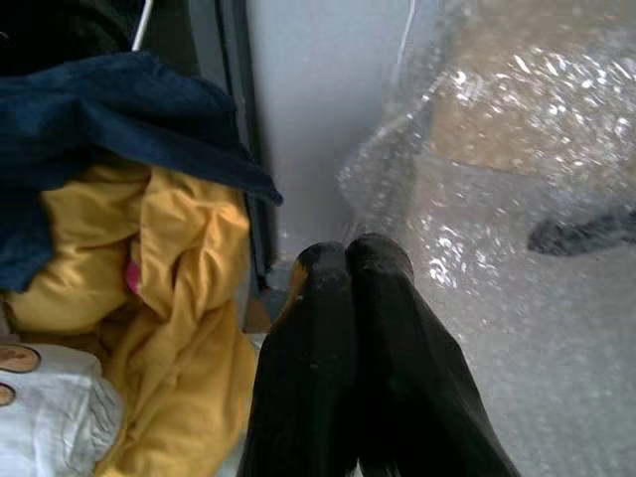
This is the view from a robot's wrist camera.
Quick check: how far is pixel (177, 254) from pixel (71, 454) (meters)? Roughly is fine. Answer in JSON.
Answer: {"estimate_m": 0.10}
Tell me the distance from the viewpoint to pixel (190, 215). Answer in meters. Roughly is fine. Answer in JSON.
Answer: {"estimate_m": 0.21}
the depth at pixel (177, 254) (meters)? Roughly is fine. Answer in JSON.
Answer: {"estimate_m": 0.21}
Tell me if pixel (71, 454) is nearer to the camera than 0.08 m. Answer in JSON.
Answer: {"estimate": false}
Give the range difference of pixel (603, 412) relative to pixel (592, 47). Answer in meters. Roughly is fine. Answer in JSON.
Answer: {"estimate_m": 0.07}
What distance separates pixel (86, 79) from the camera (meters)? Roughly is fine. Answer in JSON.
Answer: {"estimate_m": 0.20}
